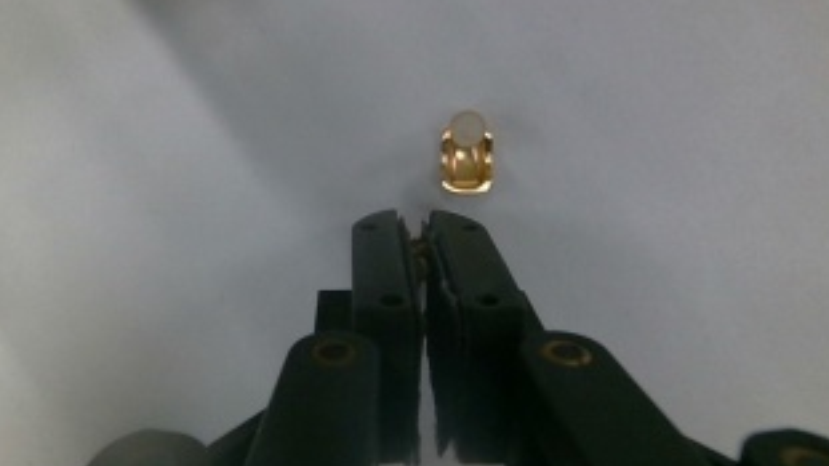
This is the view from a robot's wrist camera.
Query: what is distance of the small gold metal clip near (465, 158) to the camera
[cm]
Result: It's 10.7 cm away.
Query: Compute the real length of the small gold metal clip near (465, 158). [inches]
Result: Probably 0.6 in.
